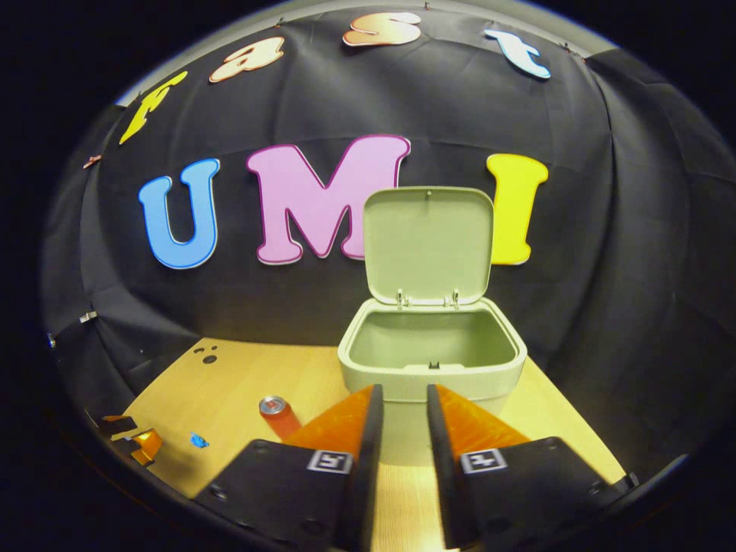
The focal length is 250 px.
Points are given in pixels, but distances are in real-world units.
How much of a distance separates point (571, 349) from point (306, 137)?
3.367ft

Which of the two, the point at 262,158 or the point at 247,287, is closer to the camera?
the point at 262,158

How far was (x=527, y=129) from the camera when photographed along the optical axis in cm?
38.4

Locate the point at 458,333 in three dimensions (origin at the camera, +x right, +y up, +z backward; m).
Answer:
(0.149, -0.108, -0.381)

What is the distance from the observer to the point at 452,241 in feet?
1.106

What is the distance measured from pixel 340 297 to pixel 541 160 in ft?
2.059

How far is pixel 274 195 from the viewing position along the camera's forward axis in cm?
48.1

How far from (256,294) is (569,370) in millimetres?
1035

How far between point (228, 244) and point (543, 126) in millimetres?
840

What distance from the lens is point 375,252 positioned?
0.359 meters

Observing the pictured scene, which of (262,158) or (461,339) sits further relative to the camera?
(262,158)

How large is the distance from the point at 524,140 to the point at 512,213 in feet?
0.691

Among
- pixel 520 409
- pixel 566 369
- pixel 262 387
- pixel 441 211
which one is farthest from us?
pixel 566 369

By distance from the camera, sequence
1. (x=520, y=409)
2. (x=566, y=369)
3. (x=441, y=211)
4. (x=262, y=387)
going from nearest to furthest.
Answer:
(x=441, y=211) < (x=520, y=409) < (x=262, y=387) < (x=566, y=369)

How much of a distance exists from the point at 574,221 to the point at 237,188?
2.759ft

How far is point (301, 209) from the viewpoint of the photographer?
1.628 feet

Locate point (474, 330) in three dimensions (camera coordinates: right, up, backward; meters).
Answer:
(0.171, -0.099, -0.362)

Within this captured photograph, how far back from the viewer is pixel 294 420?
0.373 metres

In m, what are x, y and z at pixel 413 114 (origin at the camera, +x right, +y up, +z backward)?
(0.079, 0.382, -0.401)

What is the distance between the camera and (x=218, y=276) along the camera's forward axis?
58.3cm

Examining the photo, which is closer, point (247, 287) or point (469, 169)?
point (469, 169)

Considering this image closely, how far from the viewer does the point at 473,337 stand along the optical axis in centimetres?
36.7

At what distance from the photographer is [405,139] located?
0.425 meters
